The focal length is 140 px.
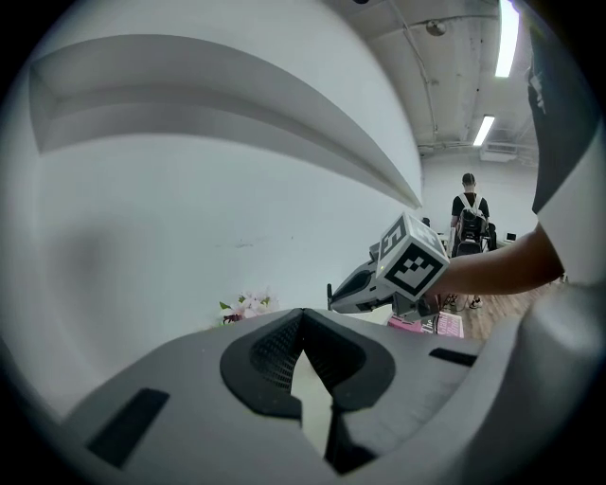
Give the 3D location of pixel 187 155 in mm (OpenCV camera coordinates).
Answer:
(-276, -201, 256)

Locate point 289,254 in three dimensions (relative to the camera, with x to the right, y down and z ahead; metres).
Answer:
(-0.048, 0.052, 0.504)

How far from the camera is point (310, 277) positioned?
0.590m

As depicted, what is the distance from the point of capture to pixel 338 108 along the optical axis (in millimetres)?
356

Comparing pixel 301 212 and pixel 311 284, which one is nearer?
pixel 301 212

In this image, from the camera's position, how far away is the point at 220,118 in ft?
0.934

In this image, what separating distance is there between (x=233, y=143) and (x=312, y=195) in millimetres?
337

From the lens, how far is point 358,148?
2.118 ft

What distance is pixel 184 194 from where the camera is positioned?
0.269 meters

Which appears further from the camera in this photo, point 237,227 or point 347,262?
point 347,262

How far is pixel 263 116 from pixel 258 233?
14.88 inches

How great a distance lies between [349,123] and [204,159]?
1.658ft

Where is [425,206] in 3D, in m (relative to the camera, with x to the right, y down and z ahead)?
(3.391, -0.909, 3.184)

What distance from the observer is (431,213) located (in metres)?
3.102

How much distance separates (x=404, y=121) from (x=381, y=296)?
229.1cm

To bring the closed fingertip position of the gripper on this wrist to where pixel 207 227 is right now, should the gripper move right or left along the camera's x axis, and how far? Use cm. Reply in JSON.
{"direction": "left", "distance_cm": 24.5}

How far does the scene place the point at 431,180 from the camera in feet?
9.737

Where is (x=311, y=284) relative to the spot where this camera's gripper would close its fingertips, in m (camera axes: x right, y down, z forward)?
(0.032, 0.141, 0.493)

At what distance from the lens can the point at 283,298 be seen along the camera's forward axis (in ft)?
1.646

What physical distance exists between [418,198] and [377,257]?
3108 mm

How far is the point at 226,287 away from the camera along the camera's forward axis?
36.1 centimetres

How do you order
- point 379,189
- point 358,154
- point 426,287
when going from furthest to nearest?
point 379,189
point 358,154
point 426,287

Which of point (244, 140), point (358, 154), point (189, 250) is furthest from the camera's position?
point (358, 154)

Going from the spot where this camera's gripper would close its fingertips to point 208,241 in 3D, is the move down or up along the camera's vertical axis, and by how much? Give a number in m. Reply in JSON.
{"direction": "up", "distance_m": 0.050}

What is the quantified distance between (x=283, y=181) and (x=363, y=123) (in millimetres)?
420

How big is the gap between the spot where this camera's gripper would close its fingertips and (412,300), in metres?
0.134

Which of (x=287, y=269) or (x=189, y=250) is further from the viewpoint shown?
(x=287, y=269)
